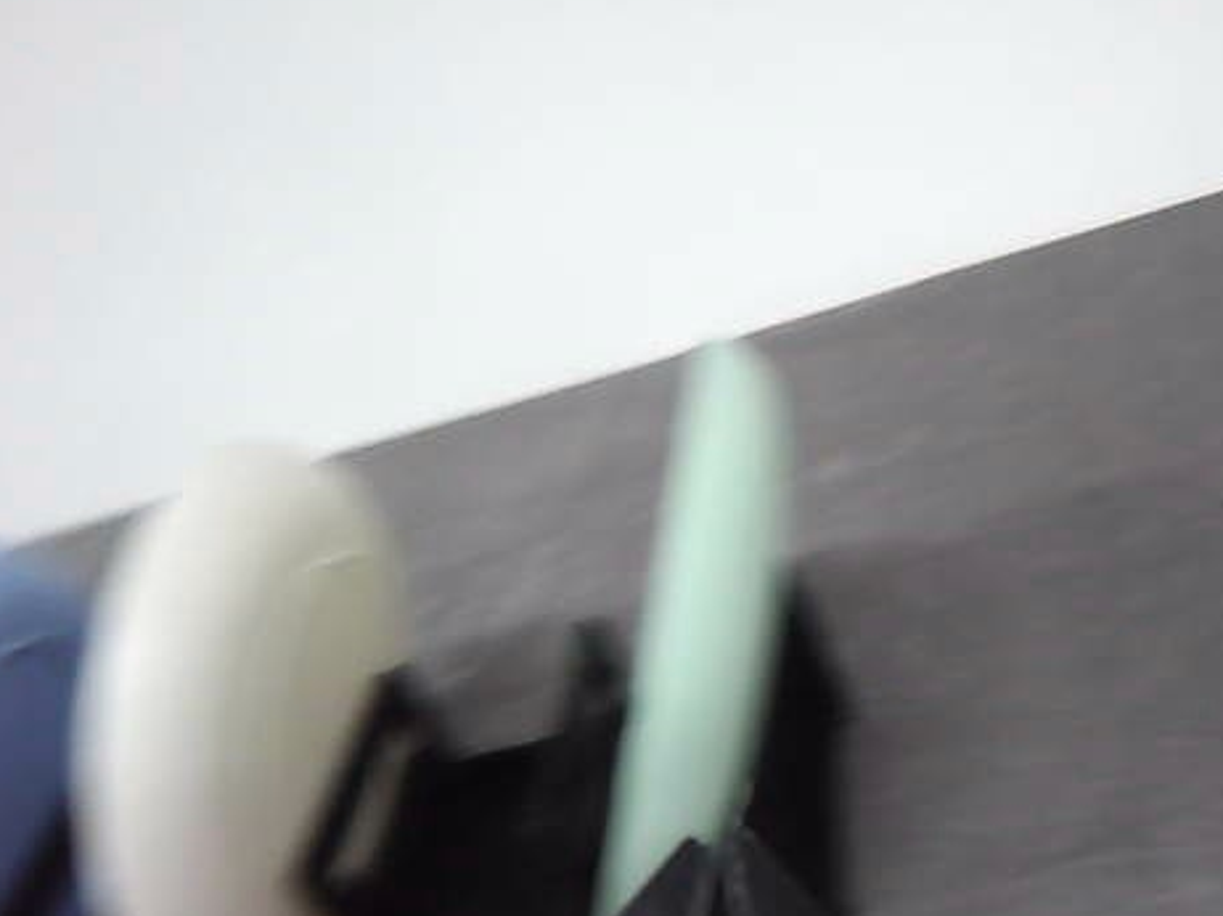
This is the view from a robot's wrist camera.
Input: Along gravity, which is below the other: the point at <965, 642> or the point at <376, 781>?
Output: the point at <965, 642>
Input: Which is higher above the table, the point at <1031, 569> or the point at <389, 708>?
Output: the point at <389, 708>
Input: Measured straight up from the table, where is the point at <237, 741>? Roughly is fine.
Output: 132 mm
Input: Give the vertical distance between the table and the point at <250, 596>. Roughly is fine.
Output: 160 mm
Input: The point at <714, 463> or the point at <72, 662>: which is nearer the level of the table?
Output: the point at <72, 662>
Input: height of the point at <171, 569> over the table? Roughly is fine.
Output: 181 mm
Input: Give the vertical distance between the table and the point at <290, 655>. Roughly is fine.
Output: 131 mm
